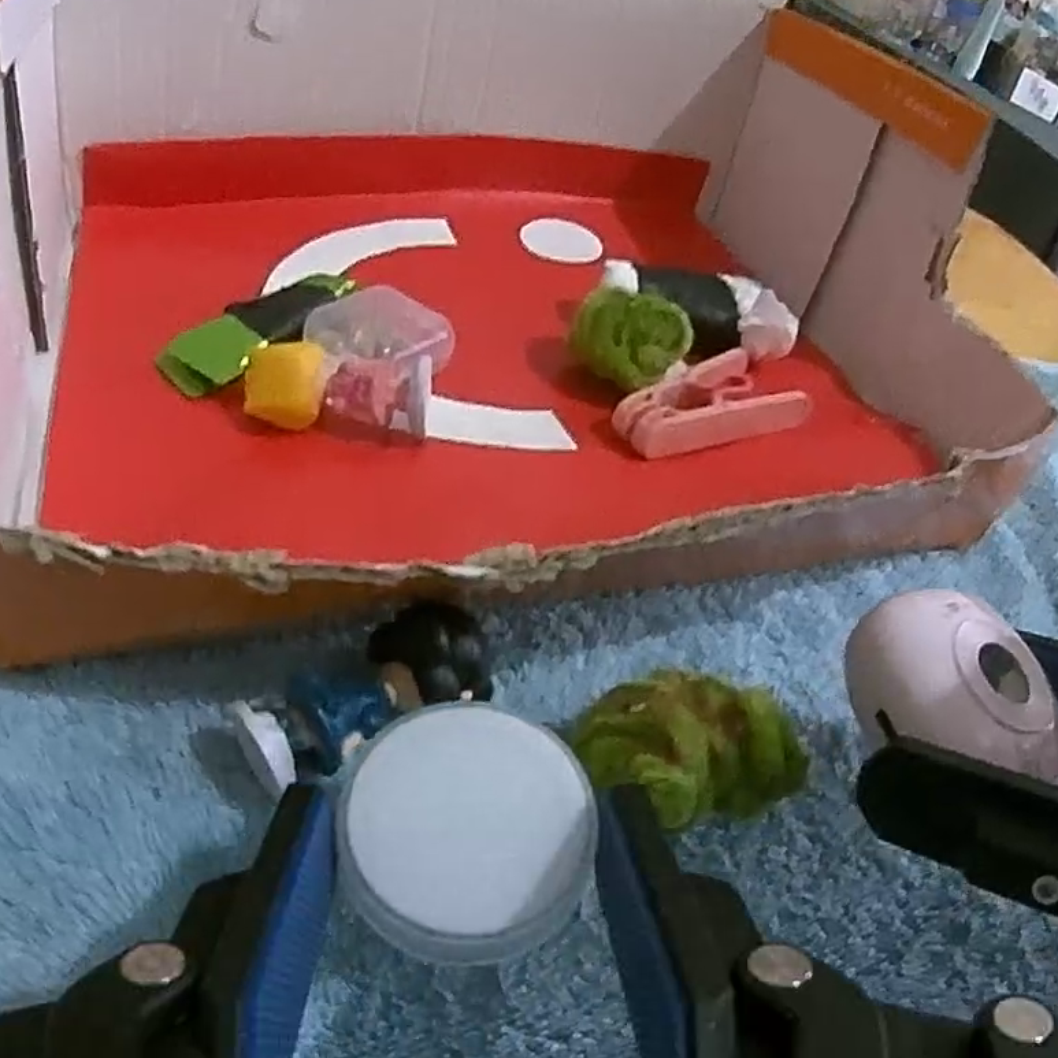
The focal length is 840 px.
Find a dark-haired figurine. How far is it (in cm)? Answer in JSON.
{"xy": [429, 656], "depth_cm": 15.3}
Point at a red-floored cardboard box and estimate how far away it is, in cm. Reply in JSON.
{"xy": [459, 93], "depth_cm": 27.4}
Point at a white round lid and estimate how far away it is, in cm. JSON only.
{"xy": [466, 809], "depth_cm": 11.8}
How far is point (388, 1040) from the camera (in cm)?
12.4
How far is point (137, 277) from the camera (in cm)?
24.2
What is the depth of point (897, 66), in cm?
21.4
